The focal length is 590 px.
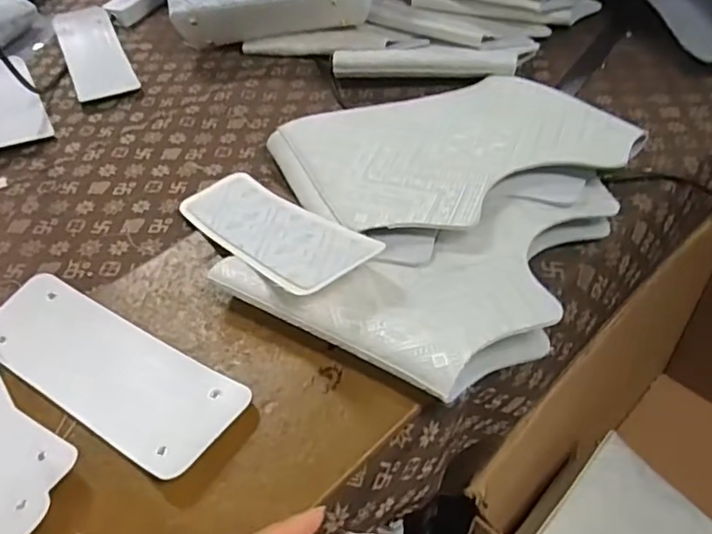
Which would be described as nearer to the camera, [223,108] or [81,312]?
[81,312]

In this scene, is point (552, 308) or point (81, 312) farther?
point (81, 312)

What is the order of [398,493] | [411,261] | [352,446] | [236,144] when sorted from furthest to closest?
[236,144] → [411,261] → [398,493] → [352,446]

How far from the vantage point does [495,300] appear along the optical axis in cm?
46.3

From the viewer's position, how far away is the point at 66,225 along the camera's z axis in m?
0.648

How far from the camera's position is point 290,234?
53.5 centimetres

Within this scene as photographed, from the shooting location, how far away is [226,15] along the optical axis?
33.23 inches

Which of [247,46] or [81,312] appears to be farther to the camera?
[247,46]

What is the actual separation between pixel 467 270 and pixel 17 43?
920 mm

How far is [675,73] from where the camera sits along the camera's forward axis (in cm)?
74.0

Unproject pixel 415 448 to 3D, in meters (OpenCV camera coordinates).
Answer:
(0.044, 0.136, 0.442)

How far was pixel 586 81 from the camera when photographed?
75.7 centimetres

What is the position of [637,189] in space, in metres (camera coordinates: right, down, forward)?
(0.282, -0.078, 0.594)

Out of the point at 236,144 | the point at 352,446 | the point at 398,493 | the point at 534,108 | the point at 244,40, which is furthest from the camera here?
the point at 244,40

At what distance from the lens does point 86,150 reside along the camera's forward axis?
2.457 ft

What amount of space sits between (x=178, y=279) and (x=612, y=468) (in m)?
0.650

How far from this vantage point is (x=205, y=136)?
0.750 m

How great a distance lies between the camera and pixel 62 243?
62.5cm

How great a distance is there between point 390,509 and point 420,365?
0.129 meters

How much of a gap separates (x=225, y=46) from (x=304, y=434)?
2.285 feet

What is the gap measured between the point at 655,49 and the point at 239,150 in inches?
22.11

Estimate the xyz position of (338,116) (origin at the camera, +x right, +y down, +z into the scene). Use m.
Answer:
(-0.020, -0.173, 0.683)

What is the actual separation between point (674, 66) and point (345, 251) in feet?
1.804
